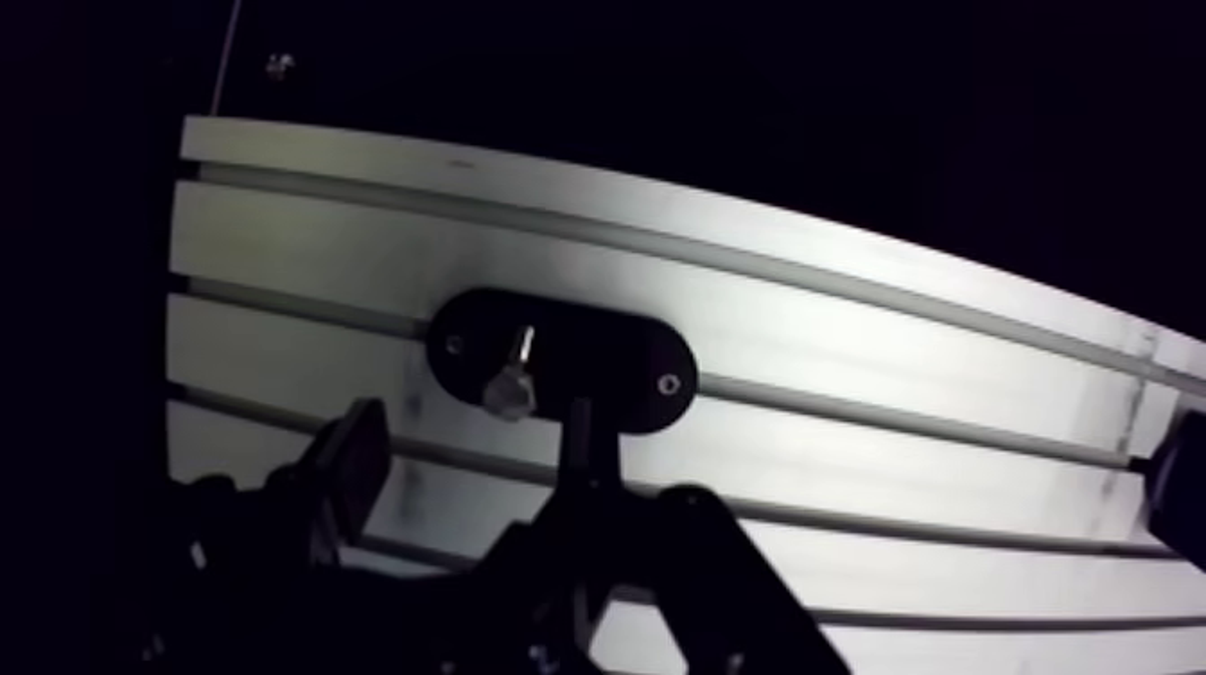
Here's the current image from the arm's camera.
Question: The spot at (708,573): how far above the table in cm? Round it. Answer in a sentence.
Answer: Measured up from the table, the spot at (708,573) is at 17cm.

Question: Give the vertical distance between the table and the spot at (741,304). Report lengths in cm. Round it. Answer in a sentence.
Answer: Measured up from the table, the spot at (741,304) is at 0cm.

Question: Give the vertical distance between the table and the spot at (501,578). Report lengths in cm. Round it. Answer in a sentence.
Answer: Relative to the table, the height of the spot at (501,578) is 17cm.

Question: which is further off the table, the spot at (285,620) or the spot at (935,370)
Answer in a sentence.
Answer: The one that's higher is the spot at (285,620).

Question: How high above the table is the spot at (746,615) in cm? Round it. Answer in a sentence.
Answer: The spot at (746,615) is 18cm above the table.

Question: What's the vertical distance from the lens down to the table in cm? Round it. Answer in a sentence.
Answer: The lens's height over the table is 26cm.

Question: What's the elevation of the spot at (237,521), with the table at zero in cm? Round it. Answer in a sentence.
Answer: Relative to the table, the height of the spot at (237,521) is 16cm.

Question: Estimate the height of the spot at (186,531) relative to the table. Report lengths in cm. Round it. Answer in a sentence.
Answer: Measured up from the table, the spot at (186,531) is at 16cm.

